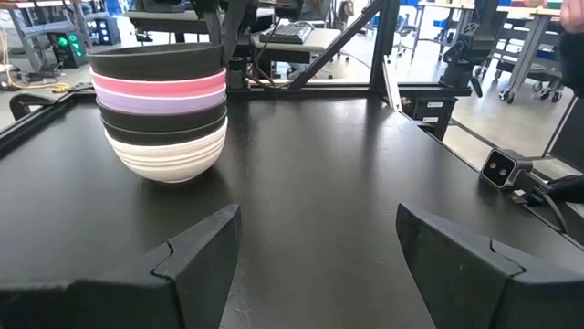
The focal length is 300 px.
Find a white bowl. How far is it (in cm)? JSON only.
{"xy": [169, 164], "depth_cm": 33.8}
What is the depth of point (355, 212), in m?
0.353
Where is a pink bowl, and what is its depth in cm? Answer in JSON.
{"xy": [197, 87], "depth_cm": 31.9}
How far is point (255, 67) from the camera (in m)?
0.751
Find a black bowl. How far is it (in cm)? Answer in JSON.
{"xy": [171, 62], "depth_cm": 29.5}
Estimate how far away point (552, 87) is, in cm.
382.3
